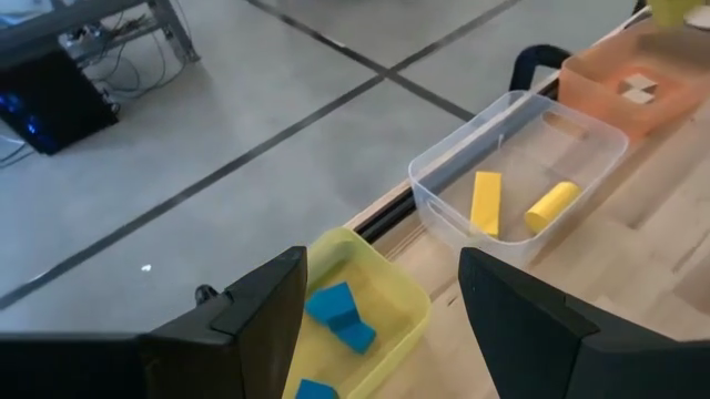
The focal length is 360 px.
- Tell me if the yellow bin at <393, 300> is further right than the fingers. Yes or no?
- Yes.
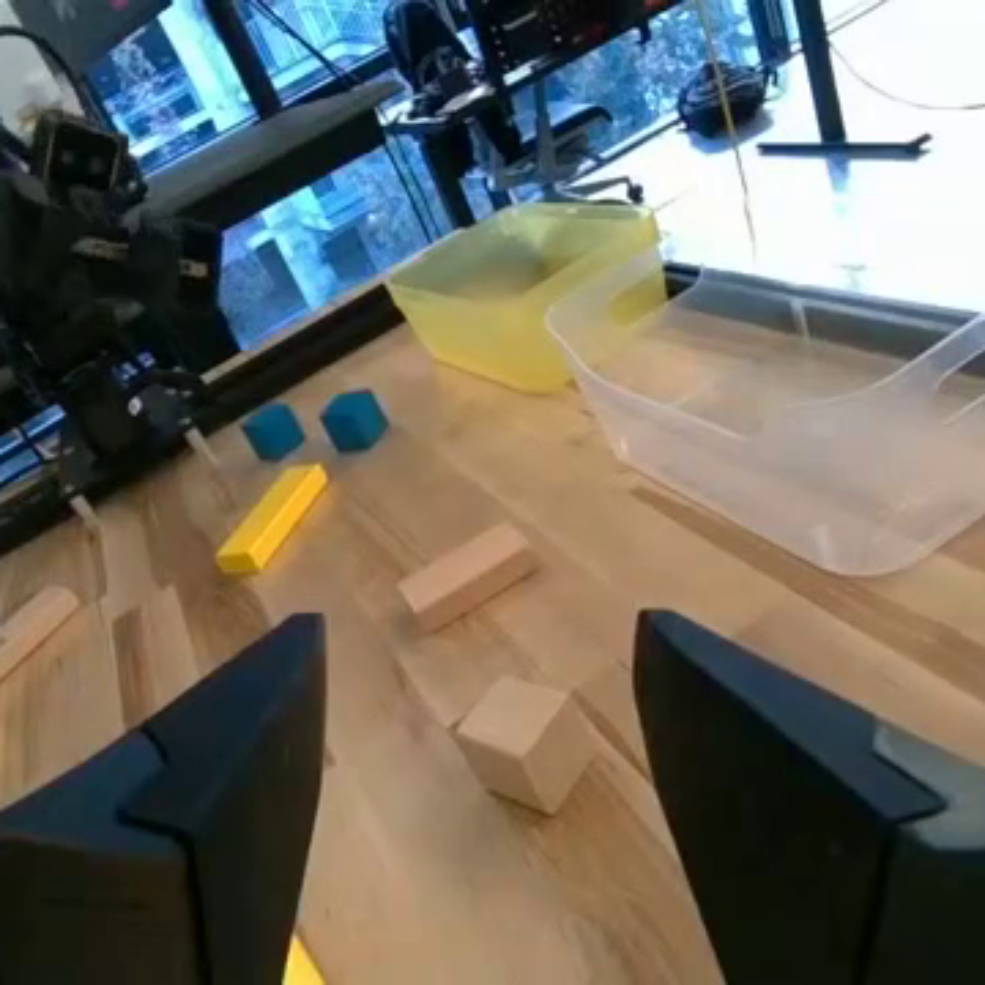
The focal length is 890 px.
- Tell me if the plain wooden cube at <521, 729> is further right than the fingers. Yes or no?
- Yes.
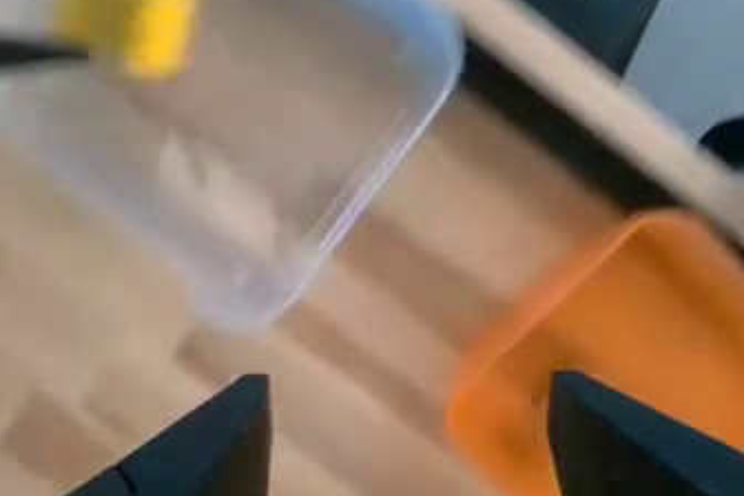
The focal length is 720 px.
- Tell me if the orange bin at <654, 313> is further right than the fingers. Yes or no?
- Yes.
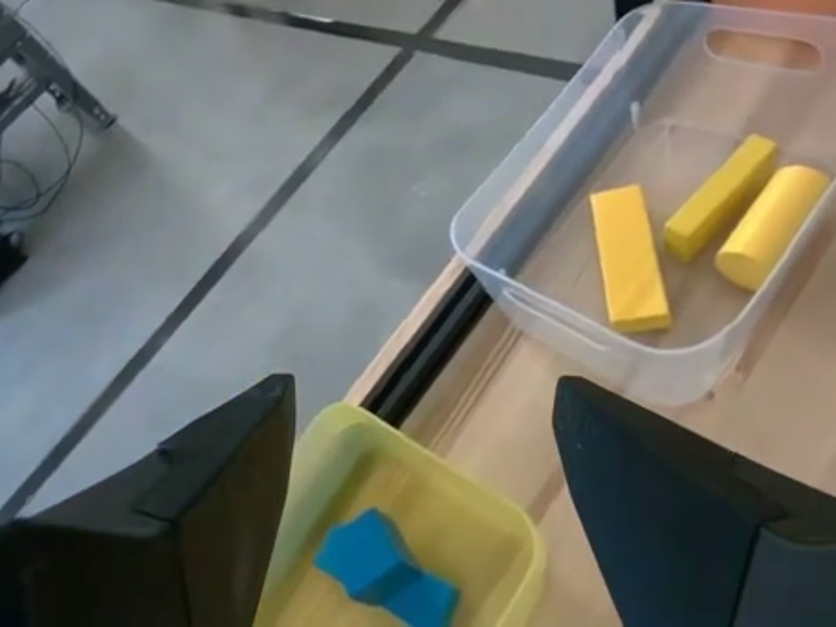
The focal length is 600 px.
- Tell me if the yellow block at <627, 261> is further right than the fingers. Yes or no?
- Yes.
